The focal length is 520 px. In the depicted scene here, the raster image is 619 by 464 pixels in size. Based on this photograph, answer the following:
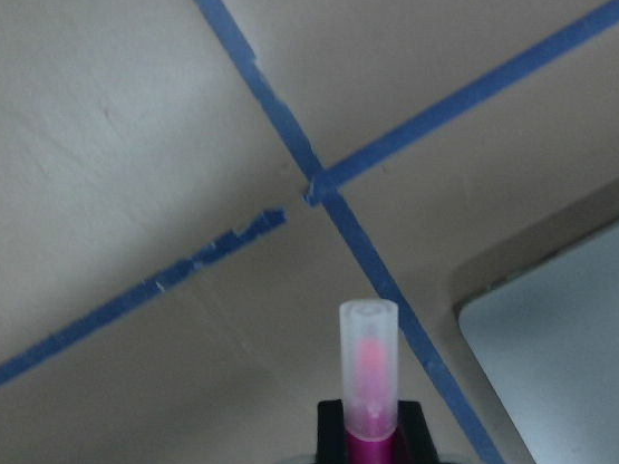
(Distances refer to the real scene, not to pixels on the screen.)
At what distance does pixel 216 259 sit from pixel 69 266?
0.069m

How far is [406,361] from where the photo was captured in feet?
0.802

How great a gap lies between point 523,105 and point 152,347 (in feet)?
0.664

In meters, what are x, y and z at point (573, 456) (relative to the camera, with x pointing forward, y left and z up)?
(0.247, -0.131, -0.111)

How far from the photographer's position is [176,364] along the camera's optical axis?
0.827 ft

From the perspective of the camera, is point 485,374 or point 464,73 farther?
point 485,374

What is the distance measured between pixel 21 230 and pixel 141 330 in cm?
7.1

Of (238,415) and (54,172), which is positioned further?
(238,415)

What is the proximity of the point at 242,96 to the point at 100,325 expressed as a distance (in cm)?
12.7

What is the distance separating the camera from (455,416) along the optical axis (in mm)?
250

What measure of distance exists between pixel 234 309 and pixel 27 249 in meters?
0.099

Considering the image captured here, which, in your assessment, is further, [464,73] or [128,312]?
[128,312]

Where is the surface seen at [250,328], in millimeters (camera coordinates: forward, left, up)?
(246, 28, -46)

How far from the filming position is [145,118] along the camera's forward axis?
0.228 metres

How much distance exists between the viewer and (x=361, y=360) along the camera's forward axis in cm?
14.8

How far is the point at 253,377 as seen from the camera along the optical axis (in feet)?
0.825

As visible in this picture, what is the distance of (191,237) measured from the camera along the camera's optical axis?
23.8cm

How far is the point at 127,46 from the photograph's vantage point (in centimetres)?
22.1

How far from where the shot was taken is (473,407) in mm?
249

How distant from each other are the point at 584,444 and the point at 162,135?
24.8 cm

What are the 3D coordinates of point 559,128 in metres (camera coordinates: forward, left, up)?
(0.218, -0.107, 0.044)
